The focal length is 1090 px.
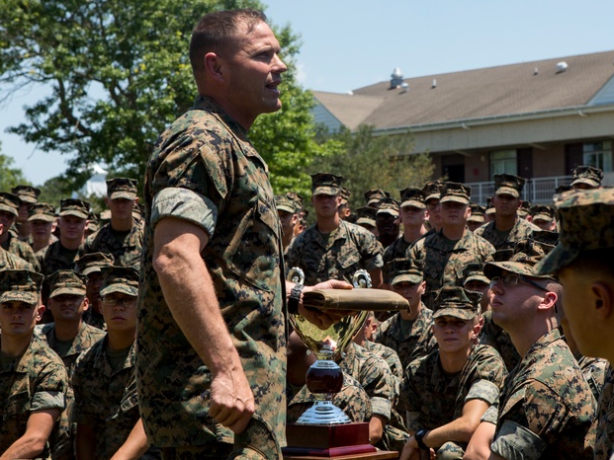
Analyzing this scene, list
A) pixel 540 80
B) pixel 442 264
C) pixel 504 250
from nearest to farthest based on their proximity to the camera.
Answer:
pixel 504 250 < pixel 442 264 < pixel 540 80

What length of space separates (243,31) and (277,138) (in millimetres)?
27500

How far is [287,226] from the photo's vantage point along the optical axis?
10.8m

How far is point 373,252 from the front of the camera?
411 inches

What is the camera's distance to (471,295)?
24.4 feet

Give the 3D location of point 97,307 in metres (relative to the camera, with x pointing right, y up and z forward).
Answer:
(-1.77, -0.66, 9.41)

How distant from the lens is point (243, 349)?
129 inches

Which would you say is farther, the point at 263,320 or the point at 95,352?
the point at 95,352

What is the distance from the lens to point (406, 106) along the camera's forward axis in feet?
125

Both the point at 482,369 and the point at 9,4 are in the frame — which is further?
the point at 9,4

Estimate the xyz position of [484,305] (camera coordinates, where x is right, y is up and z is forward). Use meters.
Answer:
(1.46, -0.62, 8.89)

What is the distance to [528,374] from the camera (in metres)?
4.21

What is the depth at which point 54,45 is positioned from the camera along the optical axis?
98.5ft

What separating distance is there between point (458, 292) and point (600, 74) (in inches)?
1134

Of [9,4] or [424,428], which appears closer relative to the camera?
[424,428]

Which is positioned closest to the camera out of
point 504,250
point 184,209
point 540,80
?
point 184,209

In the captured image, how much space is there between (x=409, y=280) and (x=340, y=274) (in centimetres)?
160

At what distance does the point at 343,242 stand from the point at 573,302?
8.35 m

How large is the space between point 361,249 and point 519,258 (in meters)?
5.28

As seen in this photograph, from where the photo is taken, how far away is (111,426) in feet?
22.8

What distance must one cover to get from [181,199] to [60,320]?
5.20 meters

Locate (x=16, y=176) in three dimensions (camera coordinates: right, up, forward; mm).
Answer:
(-11006, 2054, 42135)

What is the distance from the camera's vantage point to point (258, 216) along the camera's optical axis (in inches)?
133
